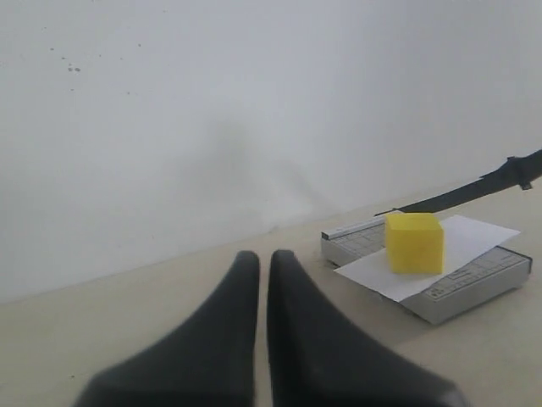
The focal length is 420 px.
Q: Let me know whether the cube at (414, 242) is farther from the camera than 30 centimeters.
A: yes
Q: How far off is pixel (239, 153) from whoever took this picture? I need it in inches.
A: approx. 28.3 inches
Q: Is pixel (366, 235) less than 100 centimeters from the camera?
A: yes
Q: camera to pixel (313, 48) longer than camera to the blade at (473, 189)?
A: yes
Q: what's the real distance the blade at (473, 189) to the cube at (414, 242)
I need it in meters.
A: approx. 0.159 meters
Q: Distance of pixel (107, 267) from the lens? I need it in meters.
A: approx. 0.663 meters
